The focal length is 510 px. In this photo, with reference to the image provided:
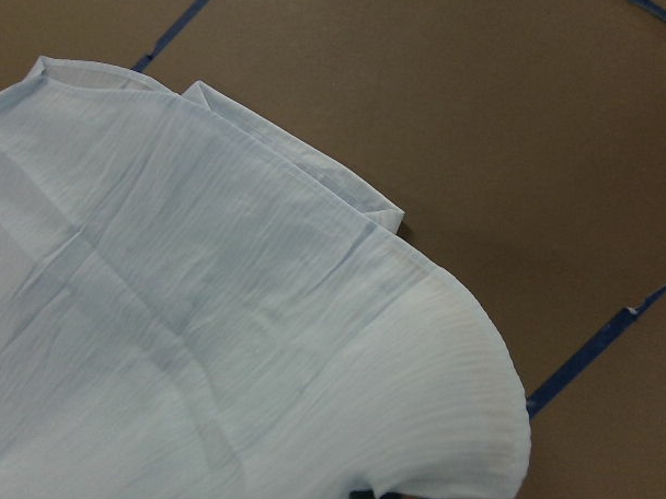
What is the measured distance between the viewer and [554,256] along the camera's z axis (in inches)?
12.90

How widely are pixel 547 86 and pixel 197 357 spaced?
302 mm

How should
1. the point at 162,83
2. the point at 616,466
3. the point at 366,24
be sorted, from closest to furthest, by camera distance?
the point at 616,466 → the point at 366,24 → the point at 162,83

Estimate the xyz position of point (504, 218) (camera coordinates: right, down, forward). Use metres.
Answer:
(0.115, -0.021, 0.339)

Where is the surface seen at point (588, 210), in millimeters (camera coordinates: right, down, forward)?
(165, -25, 327)

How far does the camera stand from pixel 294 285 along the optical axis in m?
0.349

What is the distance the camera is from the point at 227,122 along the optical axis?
1.287 feet

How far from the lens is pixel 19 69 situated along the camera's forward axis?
0.457 metres

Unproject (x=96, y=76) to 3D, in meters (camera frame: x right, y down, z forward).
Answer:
(-0.202, -0.149, 0.433)

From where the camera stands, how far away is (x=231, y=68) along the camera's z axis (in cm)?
40.6

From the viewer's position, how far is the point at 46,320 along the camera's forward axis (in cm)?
40.0

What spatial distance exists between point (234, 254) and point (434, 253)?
5.58 inches

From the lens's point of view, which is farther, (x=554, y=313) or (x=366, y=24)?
(x=366, y=24)

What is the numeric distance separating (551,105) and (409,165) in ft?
0.338

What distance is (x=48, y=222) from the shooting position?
418 mm

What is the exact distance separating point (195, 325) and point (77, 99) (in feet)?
0.764

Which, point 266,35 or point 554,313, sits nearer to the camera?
point 554,313

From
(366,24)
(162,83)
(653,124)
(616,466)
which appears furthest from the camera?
(162,83)

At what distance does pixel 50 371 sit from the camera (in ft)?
1.267

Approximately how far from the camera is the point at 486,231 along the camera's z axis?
13.39 inches

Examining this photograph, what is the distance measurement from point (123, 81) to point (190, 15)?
0.258 feet

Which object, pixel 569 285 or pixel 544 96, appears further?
pixel 544 96

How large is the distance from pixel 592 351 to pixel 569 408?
0.038 metres
